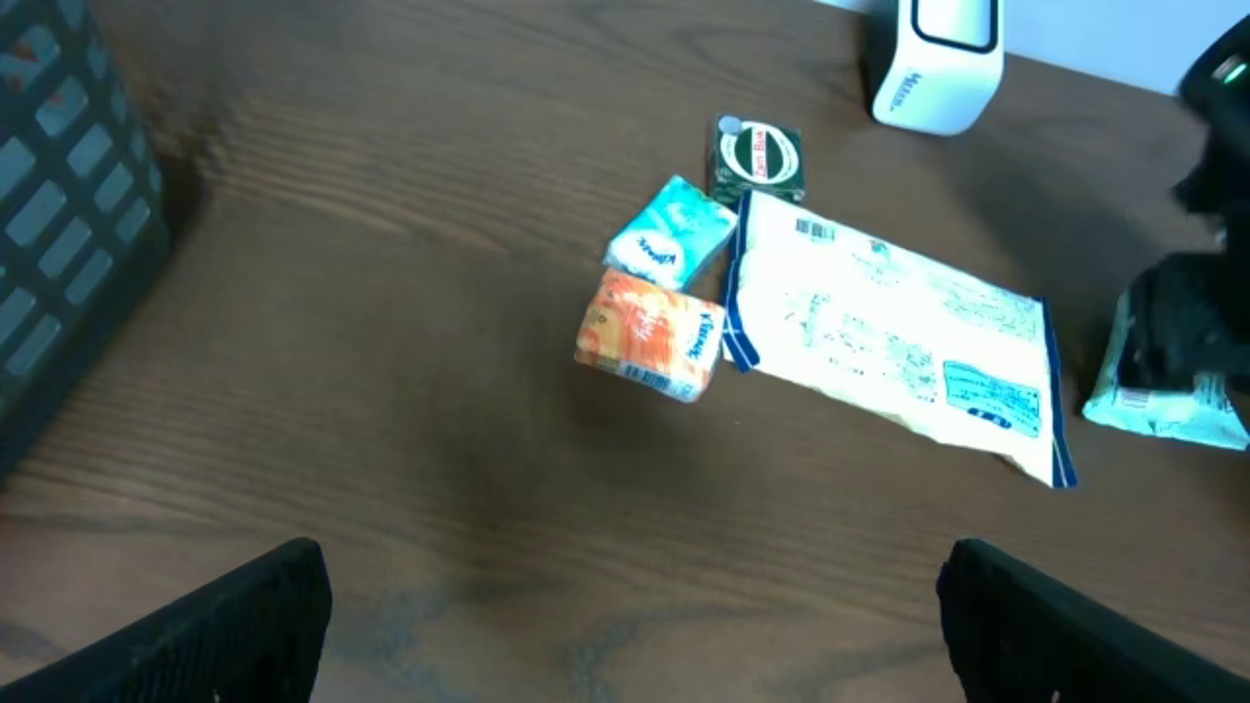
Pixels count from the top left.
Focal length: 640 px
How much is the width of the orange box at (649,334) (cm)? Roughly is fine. 7
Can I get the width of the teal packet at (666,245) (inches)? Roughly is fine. 2
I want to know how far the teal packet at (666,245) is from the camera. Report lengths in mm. 370
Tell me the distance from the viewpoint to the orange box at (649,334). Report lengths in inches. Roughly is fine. 14
